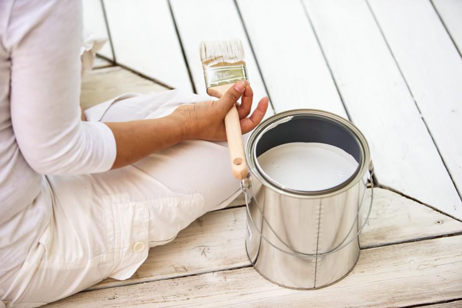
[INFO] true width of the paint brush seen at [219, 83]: 0.061 metres
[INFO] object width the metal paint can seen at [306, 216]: 0.166 metres
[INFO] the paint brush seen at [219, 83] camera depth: 1.030 metres
